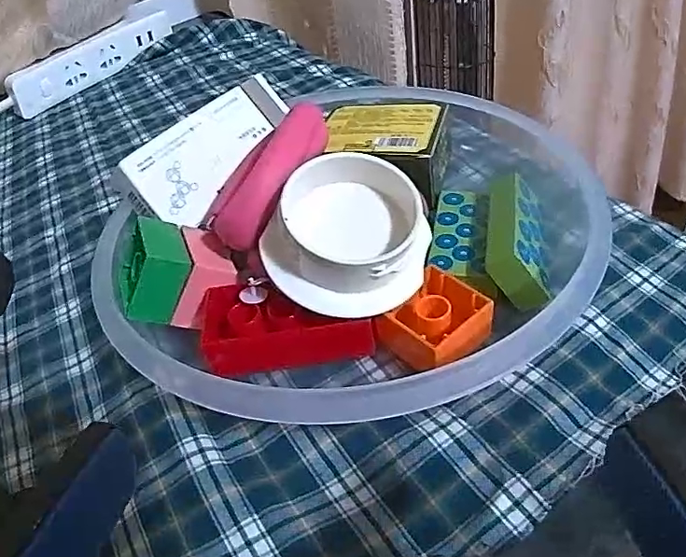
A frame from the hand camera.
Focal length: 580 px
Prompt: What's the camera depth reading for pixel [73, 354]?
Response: ~245 mm

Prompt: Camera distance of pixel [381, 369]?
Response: ~219 mm

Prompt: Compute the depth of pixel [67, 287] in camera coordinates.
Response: ~280 mm

